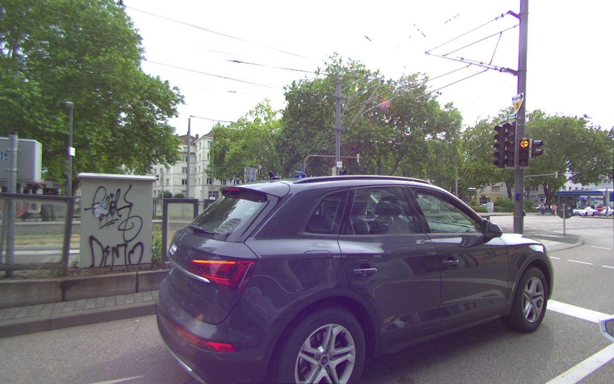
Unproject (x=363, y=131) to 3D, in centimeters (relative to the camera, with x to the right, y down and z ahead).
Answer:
(601, -675, 3528)

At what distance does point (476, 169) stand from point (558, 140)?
56.7ft

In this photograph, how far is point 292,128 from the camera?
1850 inches

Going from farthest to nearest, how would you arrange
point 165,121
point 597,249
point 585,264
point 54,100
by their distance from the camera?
1. point 165,121
2. point 54,100
3. point 597,249
4. point 585,264

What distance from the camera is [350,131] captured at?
3765 centimetres

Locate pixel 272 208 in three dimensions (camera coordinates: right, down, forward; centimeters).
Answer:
(-26, 10, 223)

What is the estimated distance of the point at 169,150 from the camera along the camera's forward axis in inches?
1315

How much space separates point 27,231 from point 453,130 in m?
42.5

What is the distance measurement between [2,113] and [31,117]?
1.69m

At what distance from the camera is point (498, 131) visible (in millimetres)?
10132

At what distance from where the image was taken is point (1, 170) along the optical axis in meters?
3.67

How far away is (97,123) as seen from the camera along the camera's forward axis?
25220 mm

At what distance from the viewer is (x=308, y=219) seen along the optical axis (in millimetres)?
2258

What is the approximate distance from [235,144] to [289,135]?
18.3 m

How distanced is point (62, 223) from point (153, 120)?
35959mm

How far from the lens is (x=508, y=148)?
9.82 meters

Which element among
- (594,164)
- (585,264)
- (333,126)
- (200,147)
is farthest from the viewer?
(200,147)

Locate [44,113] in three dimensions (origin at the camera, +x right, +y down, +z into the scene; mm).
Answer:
(-18893, -5568, 22469)

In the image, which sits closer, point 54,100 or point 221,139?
point 54,100

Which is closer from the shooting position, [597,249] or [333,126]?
[597,249]

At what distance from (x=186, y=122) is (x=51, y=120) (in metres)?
11.1

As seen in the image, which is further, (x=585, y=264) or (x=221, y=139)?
(x=221, y=139)

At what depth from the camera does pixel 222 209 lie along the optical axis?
308 centimetres
